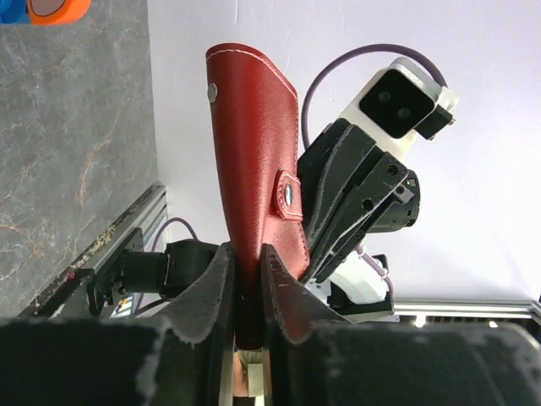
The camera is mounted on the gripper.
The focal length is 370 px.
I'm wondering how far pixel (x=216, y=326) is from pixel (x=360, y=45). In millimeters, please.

762 millimeters.

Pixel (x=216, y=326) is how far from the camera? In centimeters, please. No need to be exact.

7 centimeters.

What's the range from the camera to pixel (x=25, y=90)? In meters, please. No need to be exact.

0.32 meters.

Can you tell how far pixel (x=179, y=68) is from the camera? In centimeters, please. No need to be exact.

73 centimeters.

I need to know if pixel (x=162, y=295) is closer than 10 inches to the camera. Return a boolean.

False

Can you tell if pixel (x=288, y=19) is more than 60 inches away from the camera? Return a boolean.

False

